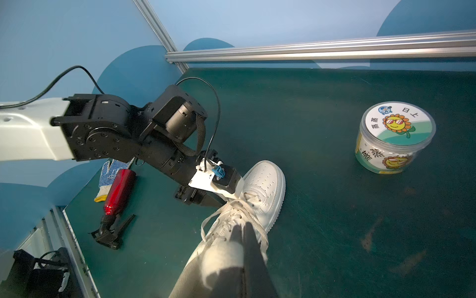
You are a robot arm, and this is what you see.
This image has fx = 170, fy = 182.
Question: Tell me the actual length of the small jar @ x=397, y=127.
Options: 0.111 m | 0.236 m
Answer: 0.111 m

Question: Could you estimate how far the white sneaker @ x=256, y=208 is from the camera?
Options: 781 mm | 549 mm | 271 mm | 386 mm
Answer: 271 mm

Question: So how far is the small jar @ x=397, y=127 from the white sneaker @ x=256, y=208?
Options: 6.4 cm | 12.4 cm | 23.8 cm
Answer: 23.8 cm

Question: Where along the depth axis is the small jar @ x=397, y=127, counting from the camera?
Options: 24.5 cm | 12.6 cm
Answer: 24.5 cm

